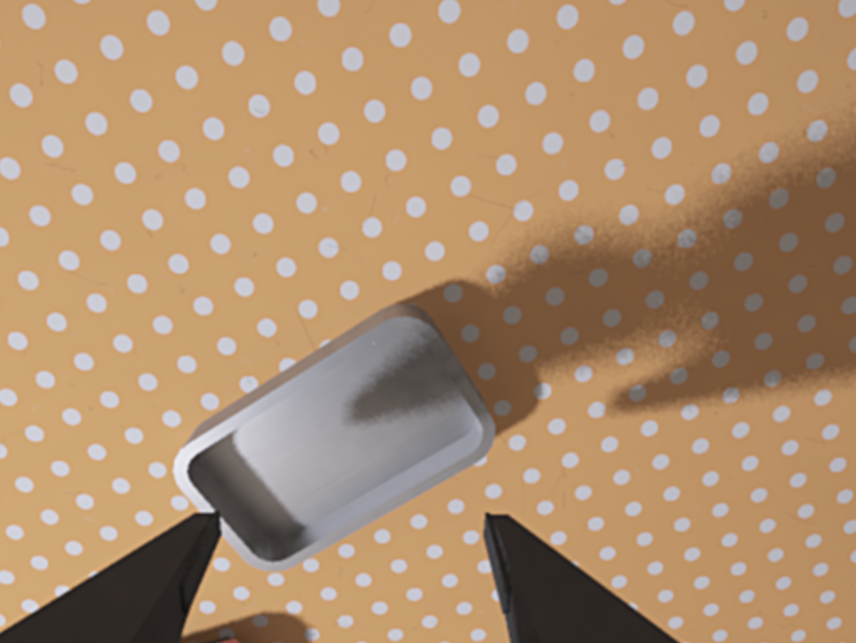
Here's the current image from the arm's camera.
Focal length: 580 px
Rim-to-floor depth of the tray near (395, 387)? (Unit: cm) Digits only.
1
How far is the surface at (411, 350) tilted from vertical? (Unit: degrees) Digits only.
90
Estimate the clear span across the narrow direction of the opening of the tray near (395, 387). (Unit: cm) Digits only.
4
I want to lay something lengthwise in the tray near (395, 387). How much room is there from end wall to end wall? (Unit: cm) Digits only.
8
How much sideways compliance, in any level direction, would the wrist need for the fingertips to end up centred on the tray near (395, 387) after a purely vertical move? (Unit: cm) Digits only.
1
